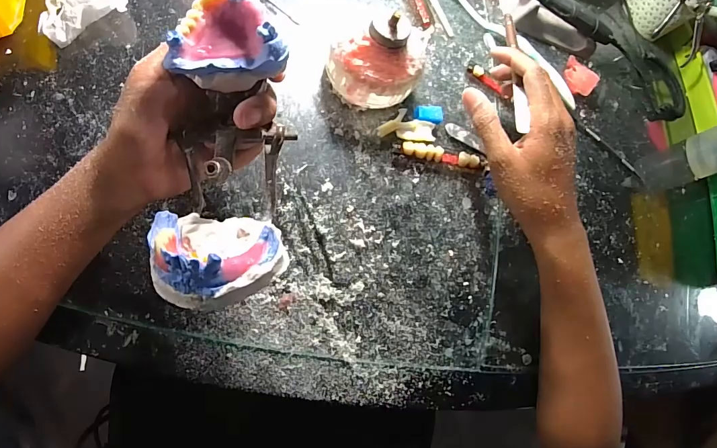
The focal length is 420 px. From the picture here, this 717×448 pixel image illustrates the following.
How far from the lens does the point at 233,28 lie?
0.204 metres

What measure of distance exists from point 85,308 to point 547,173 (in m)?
0.341

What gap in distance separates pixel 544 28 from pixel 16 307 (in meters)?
0.544

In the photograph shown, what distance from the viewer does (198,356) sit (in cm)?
26.2

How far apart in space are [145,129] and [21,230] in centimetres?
10.2

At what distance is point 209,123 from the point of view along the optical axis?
0.221 m

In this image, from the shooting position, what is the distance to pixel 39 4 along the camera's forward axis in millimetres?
264

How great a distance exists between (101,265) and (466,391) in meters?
0.298

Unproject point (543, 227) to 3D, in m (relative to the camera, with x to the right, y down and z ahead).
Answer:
(0.135, 0.002, 0.277)

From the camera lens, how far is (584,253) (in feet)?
0.916

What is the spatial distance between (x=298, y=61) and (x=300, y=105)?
4.2 centimetres

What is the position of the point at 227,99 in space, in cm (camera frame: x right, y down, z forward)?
(-7.3, -7.2, 22.1)

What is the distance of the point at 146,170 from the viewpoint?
21.3 centimetres

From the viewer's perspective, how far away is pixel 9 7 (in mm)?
234

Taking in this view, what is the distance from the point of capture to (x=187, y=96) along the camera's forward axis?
221 millimetres

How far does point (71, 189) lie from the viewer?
20.0 centimetres

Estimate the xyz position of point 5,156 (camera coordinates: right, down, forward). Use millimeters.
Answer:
(-277, -57, 238)

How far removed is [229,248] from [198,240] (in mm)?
17
